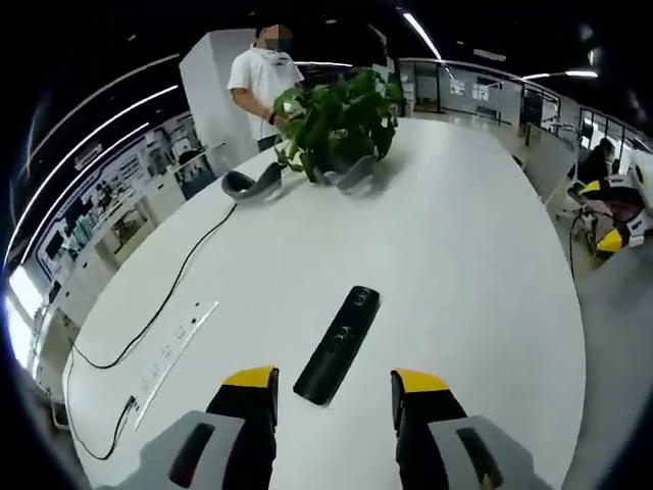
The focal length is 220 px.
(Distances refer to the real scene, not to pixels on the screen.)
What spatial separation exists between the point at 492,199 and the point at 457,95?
680.1cm

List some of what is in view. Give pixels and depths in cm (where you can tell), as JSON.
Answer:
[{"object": "black remote control", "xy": [338, 343], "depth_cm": 22.3}, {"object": "grey headset", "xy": [252, 186]}, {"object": "white power strip", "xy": [173, 346], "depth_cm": 24.8}, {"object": "white T-shirt", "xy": [261, 81]}, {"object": "potted green plant", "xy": [337, 116], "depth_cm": 39.5}, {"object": "white table", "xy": [470, 265], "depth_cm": 27.4}]

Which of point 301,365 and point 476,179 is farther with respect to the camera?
point 476,179

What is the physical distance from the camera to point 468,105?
4.170 m

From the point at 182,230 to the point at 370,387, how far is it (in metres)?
0.628

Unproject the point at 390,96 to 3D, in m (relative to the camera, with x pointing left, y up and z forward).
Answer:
(-0.137, 0.432, 0.423)

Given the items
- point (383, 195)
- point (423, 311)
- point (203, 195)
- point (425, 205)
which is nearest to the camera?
point (423, 311)

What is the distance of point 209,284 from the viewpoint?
332mm

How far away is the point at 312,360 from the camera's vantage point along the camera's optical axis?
21.3 centimetres

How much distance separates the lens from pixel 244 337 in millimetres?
252

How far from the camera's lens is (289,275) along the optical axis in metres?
0.317

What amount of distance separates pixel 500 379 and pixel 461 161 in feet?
2.020

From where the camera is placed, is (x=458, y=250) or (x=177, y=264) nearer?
(x=458, y=250)

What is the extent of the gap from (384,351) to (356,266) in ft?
0.430

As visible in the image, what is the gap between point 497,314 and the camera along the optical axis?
0.697 ft

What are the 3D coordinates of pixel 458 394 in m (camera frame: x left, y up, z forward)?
(-0.124, -0.135, 0.164)

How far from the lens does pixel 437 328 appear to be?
0.731 ft

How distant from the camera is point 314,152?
46.1 centimetres
